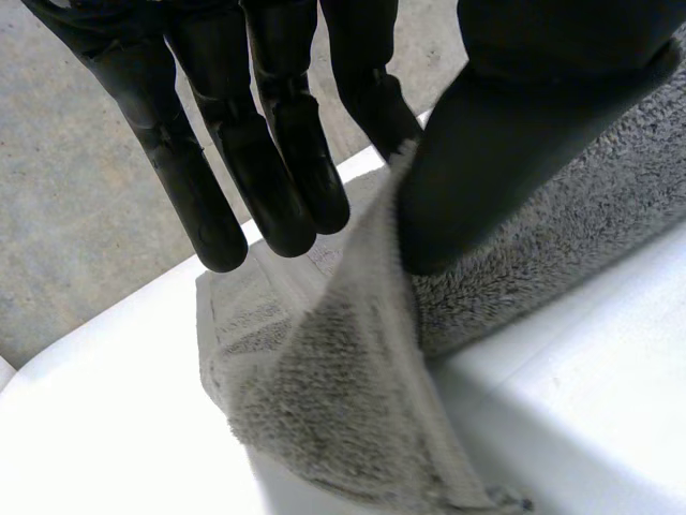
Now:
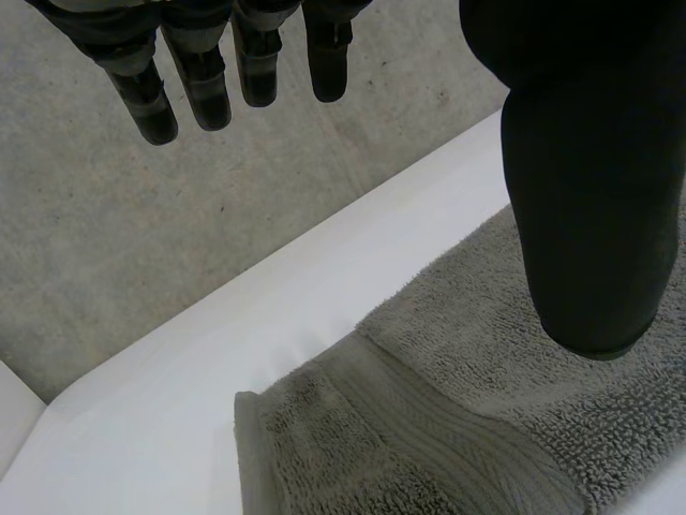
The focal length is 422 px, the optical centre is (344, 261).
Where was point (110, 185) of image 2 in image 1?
[80, 139]
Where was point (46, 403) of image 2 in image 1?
[16, 369]
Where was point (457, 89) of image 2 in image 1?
[448, 47]
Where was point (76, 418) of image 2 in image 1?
[44, 382]
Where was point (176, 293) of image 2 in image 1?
[153, 256]
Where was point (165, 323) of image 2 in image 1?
[142, 287]
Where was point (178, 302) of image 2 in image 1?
[155, 265]
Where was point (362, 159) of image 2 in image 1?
[349, 119]
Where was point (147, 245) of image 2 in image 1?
[121, 205]
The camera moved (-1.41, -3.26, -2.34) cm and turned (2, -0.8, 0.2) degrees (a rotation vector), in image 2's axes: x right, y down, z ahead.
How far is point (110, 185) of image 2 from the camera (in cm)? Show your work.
In image 1: (80, 139)
Lens distortion: small
Without the rotation = (80, 139) rotated by (-2, 0.8, -0.2) degrees = (90, 157)
Disparity in y = 157 - 185 = -28 px
Pixels from centre = 157 - 261 = -104 px
Depth = (focal length × move down - pixels from centre × move ahead) / disparity = (422 × (-3.26) - (-104) × (-2.34)) / (-28) = (-1375.72 - 243.36) / (-28) = -1619.08 / (-28) = 57.8 cm
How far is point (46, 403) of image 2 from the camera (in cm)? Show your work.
In image 1: (16, 369)
Lens distortion: small
Without the rotation = (16, 369) rotated by (-2, 0.8, -0.2) degrees = (23, 385)
Disparity in x = 23 - 46 = -23 px
Pixels from centre = 23 - 344 = -321 px
Depth = (focal length × move right - pixels from centre × move ahead) / disparity = (422 × (-1.41) - (-321) × (-2.34)) / (-23) = (-595.02 - 751.14) / (-23) = -1346.16 / (-23) = 58.5 cm
